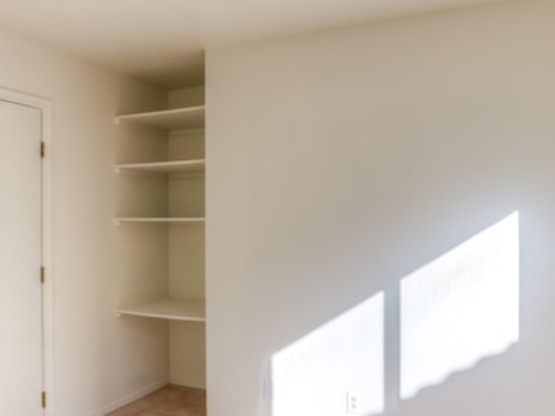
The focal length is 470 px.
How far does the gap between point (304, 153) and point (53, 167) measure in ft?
5.34

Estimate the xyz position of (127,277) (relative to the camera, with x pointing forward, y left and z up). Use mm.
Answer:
(3633, 1141, -537)

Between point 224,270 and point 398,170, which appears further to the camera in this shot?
point 224,270

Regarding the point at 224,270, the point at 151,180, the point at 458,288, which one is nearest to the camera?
the point at 458,288

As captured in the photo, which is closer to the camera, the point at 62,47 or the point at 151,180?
the point at 62,47

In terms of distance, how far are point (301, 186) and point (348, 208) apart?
0.32 meters

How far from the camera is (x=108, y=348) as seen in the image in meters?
3.46

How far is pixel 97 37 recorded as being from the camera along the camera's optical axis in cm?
289

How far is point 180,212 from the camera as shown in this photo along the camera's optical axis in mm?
4013

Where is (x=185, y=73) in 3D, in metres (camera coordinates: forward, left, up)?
(3.61, 0.69, 1.02)

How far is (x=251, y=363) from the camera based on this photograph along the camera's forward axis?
114 inches

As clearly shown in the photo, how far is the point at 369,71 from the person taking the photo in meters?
2.59

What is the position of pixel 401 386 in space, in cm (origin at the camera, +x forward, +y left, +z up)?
(246, -67, -96)

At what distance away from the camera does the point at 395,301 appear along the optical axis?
2.48m

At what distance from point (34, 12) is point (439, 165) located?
228 centimetres

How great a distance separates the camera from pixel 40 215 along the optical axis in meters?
3.01

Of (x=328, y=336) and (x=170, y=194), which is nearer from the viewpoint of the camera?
(x=328, y=336)

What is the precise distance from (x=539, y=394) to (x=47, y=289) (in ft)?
9.47

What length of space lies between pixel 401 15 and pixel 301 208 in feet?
3.87

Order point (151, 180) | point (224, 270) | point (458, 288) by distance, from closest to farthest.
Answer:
point (458, 288), point (224, 270), point (151, 180)

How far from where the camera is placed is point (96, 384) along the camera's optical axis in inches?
132

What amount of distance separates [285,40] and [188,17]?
1.90ft

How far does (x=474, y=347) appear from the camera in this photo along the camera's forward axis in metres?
2.29
